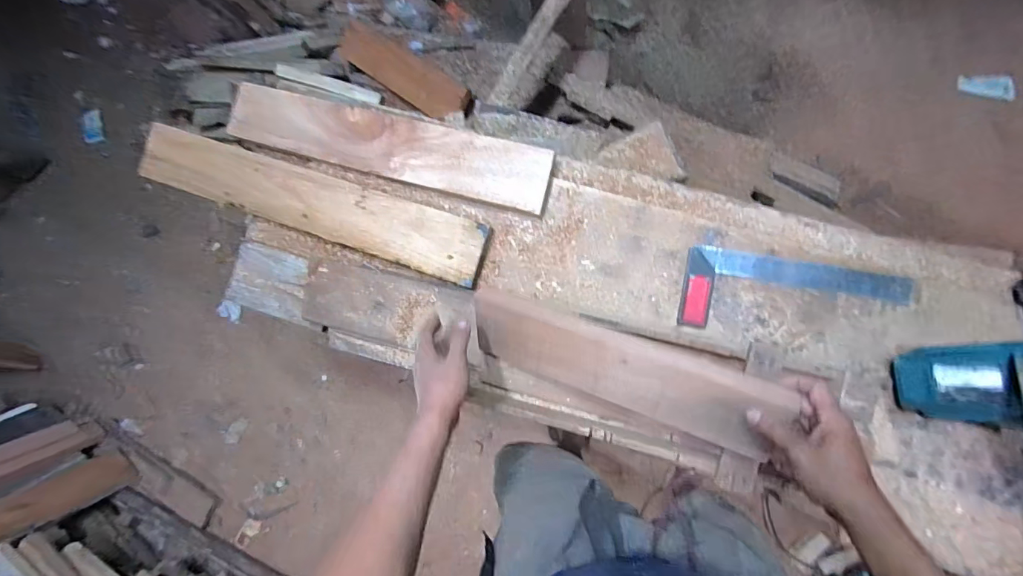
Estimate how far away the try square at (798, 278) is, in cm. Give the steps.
Edges: (684, 270), (908, 304)
True size ≈ 33.0 cm
Apparent size = √((908 − 684)² + (304 − 270)²) = 227 px
Focal length ≈ 470 px
Depth = focal length × true size / apparent size = 470 × 33.0 / 227 = 68.3 cm
